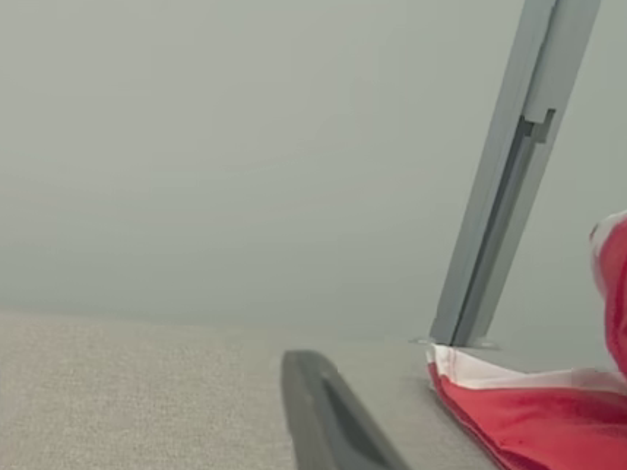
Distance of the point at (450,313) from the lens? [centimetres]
84.2 centimetres.
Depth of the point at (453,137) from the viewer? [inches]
30.1 inches.
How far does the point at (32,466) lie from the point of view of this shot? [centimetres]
29.8 centimetres.
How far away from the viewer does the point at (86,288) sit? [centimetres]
72.2 centimetres.
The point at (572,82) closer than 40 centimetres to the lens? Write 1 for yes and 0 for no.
0
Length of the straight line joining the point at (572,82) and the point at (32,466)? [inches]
25.8 inches.
